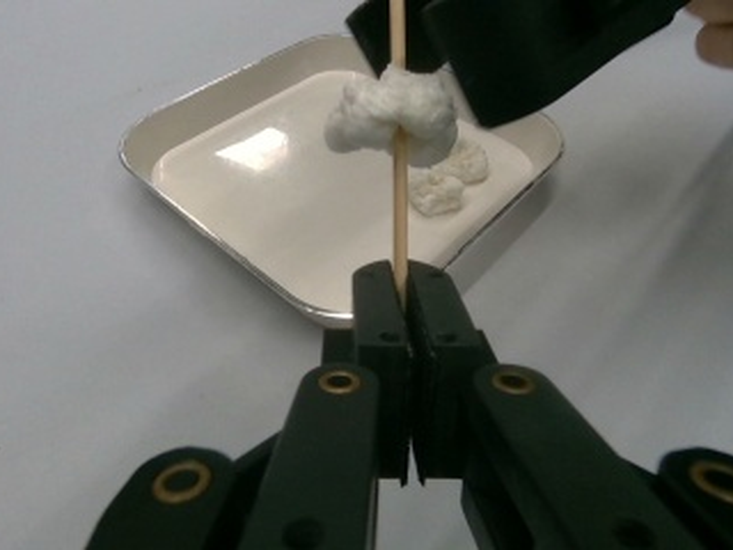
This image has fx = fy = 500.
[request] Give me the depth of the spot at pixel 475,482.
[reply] Approx. 7.3 cm
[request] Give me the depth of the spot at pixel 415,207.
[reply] Approx. 20.8 cm
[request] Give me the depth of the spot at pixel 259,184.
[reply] Approx. 21.6 cm
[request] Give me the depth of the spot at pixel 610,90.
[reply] Approx. 27.8 cm
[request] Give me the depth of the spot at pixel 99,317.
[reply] Approx. 17.0 cm
